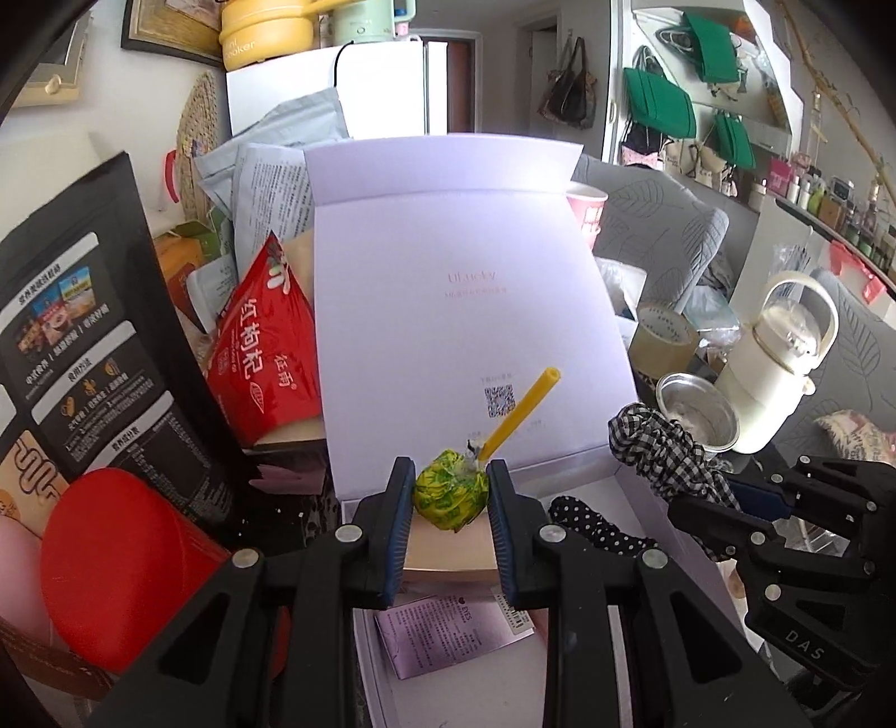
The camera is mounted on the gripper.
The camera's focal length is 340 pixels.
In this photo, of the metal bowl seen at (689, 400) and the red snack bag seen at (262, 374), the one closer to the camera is the red snack bag.
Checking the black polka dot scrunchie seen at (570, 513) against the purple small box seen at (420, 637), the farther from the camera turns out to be the black polka dot scrunchie.
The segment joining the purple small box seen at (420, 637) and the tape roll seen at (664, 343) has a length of 36.6 centimetres.
